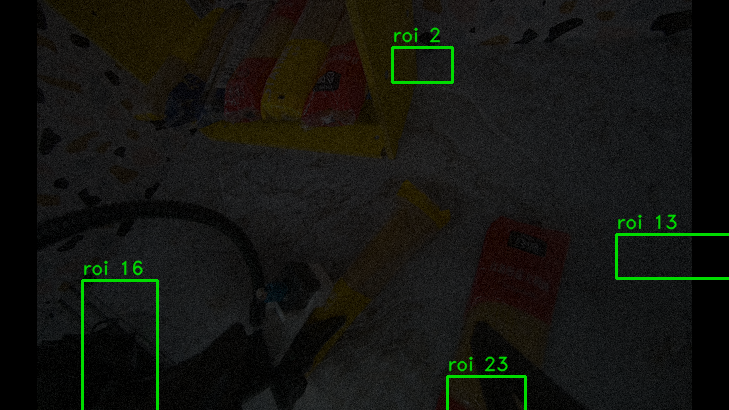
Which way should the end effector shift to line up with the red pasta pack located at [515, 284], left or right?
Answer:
Should be right.
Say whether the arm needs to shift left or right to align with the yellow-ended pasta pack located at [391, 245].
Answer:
Right, judging by the image.
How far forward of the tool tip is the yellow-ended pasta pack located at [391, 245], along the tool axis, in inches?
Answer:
The yellow-ended pasta pack located at [391, 245] is 7.4 inches ahead.
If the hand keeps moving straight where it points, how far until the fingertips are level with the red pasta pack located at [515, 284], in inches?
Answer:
That'd be 5.3 inches.
